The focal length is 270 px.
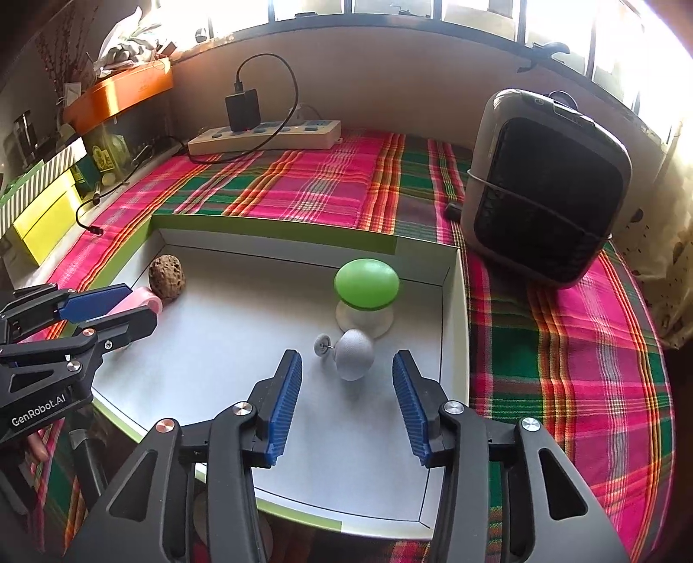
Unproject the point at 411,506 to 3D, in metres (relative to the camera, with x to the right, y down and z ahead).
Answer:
(0.031, 0.099, 0.090)

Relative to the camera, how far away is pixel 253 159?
320 millimetres

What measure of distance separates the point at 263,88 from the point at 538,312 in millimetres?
522

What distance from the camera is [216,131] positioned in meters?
0.369

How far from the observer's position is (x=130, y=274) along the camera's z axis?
0.168 m

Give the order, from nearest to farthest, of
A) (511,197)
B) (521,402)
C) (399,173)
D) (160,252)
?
(521,402) → (511,197) → (160,252) → (399,173)

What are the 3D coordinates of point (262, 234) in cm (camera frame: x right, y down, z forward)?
(-5.6, -3.8, 17.3)

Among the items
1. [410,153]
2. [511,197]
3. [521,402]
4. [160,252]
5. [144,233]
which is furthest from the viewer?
[410,153]

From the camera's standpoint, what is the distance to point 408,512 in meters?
0.088

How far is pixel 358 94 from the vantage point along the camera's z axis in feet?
1.162

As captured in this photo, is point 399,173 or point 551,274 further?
point 399,173

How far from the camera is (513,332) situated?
0.149 meters

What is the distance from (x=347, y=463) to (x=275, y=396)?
55 millimetres

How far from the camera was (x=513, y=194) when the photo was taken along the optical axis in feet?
0.454

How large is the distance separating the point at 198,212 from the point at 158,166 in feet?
0.918

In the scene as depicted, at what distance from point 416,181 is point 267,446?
28.5 cm

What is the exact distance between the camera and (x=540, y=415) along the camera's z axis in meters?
0.112

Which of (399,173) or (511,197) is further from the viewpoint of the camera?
(399,173)

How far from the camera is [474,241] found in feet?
0.595

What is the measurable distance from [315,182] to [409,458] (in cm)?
26.0

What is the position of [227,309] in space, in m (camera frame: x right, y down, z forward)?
(-0.076, 0.012, 0.161)

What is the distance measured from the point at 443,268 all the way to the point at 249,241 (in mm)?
133

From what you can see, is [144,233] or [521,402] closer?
[521,402]
